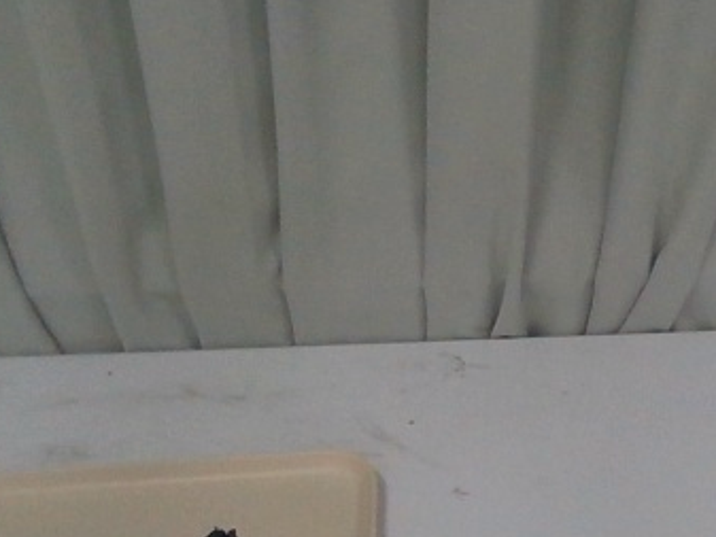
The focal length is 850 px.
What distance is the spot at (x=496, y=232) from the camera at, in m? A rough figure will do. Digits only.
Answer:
0.57
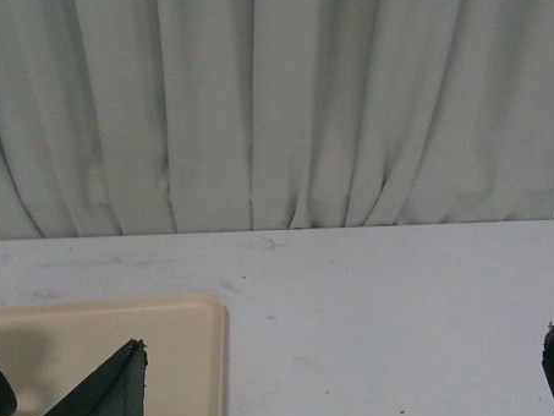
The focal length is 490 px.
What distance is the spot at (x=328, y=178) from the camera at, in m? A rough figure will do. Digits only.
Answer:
0.60
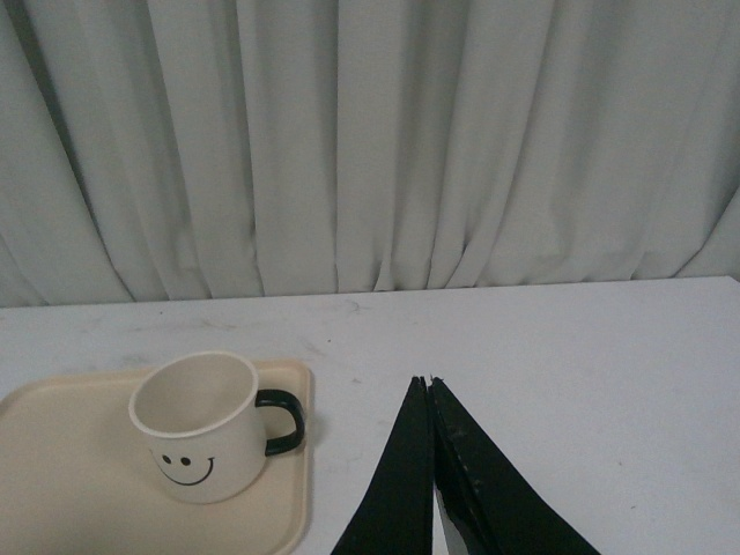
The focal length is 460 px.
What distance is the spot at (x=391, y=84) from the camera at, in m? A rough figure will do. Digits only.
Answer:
0.45
